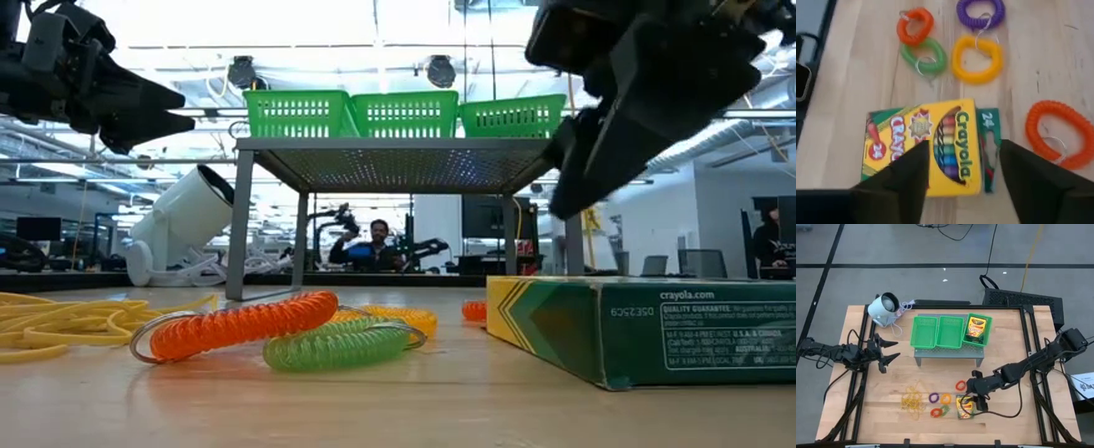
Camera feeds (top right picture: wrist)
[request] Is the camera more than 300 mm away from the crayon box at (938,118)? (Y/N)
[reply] N
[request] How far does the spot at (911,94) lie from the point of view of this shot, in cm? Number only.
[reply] 20.7
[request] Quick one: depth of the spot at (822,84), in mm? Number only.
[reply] 245
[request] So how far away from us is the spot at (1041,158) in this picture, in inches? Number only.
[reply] 3.2
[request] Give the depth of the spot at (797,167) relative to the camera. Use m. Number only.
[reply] 0.216
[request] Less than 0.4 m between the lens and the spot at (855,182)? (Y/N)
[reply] Y
